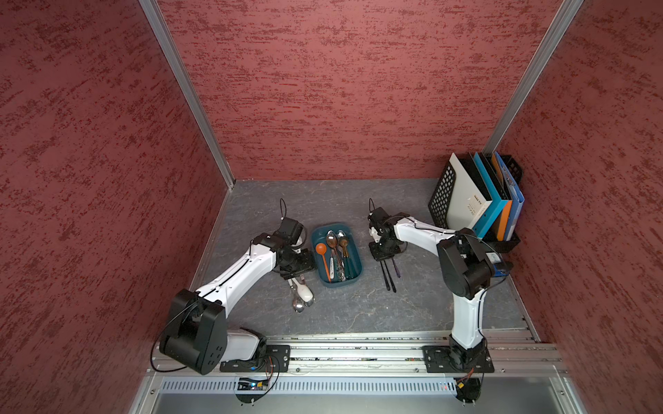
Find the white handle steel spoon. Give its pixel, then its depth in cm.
(332, 239), 99.0 cm
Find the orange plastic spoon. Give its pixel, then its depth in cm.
(321, 249), 98.1 cm
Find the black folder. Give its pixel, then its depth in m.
(468, 161), 0.889 m
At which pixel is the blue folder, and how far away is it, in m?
(518, 199), 0.784 m
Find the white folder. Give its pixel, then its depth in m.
(468, 199), 0.829 m
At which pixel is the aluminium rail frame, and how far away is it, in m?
(410, 371), 0.749 m
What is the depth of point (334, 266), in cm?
93.4
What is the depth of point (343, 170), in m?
1.22
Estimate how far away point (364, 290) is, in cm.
89.3
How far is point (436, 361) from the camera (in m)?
0.75
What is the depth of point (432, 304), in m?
0.86
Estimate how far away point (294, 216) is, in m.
1.11
